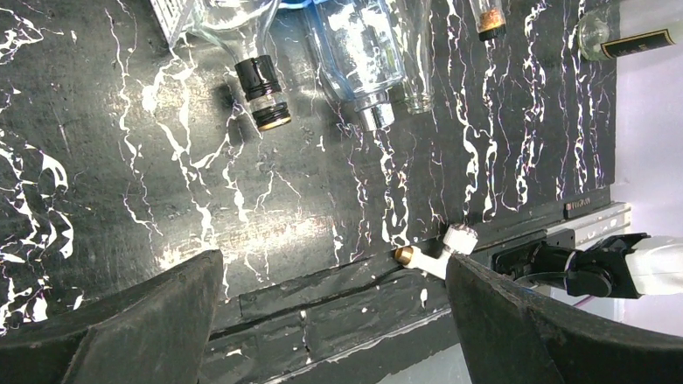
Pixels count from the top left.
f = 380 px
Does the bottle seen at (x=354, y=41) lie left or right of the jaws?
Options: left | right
right
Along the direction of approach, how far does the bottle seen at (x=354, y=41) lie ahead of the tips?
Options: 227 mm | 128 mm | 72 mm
227 mm
